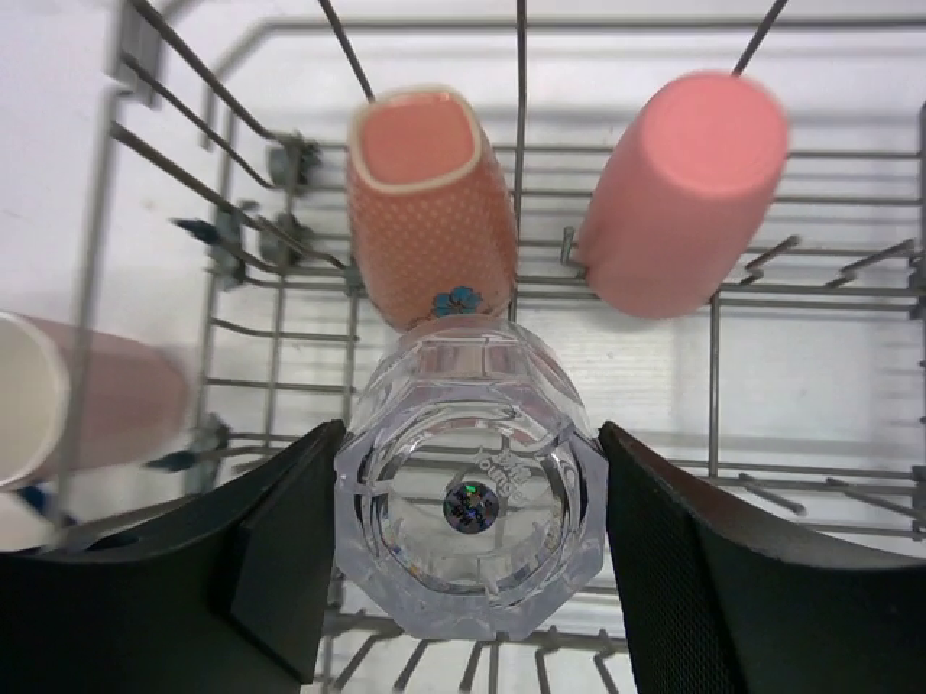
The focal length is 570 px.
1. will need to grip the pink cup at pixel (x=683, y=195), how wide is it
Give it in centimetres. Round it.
about 6 centimetres
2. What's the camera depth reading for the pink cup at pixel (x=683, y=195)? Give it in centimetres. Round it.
about 20 centimetres
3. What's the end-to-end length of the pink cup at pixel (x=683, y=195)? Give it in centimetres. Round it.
about 12 centimetres
